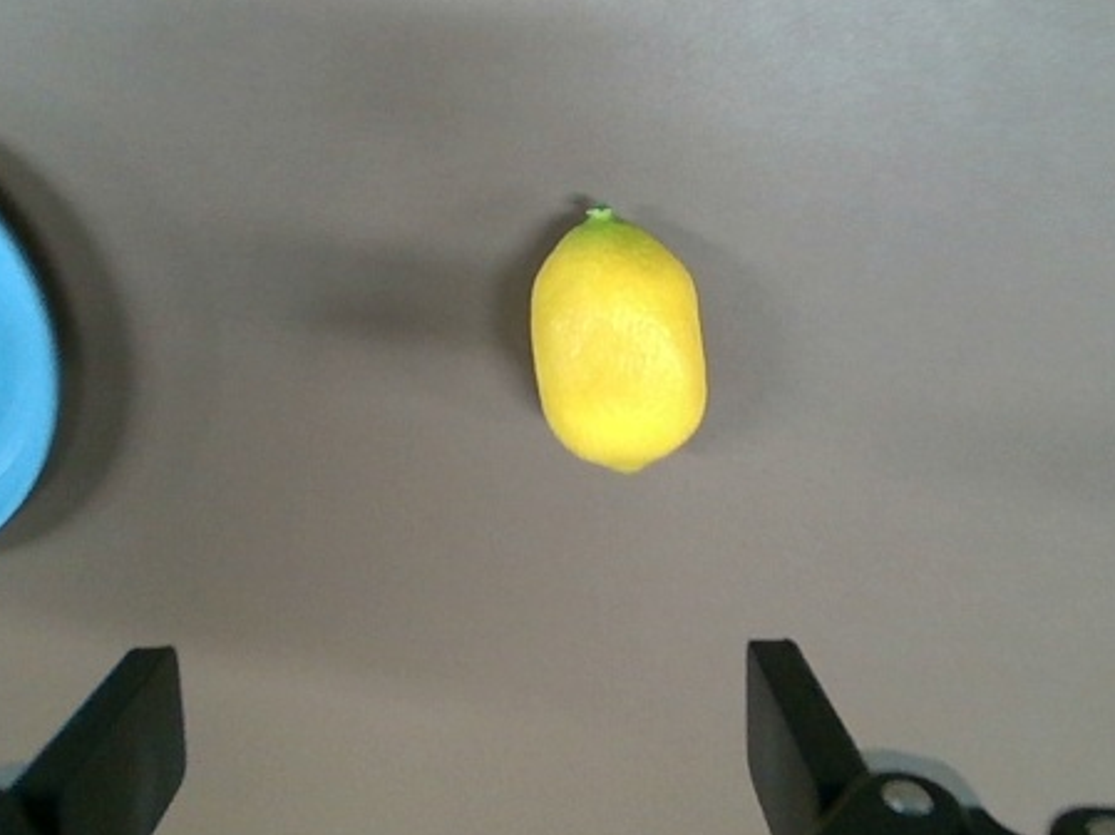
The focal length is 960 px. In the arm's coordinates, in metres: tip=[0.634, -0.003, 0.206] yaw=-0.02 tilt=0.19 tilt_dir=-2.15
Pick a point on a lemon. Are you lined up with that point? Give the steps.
Lemon: at (614, 306)
Going straight down, the gripper lands at: (540, 352)
Gap right in the picture ~ 0.024 m
Gap up in the picture ~ 0.017 m
Picture right, in the arm's axes = (cos(yaw), sin(yaw)) = (cos(-0.02), sin(-0.02)) = (1.000, -0.020)
Picture up, in the arm's axes = (-sin(yaw), cos(yaw)) = (0.020, 1.000)
Move = gap right * picture right + gap up * picture up = 0.024 * (1.000, -0.020) + 0.017 * (0.020, 1.000) = (0.024, 0.017) m
Goal = tip + move = (0.634, -0.003) + (0.024, 0.017) = (0.658, 0.014) m
Distance to move = sqrt(0.024**2 + 0.017**2) = 0.029 m
Lined up (within 0.02 m)? 0.029 >= 0.02, so no
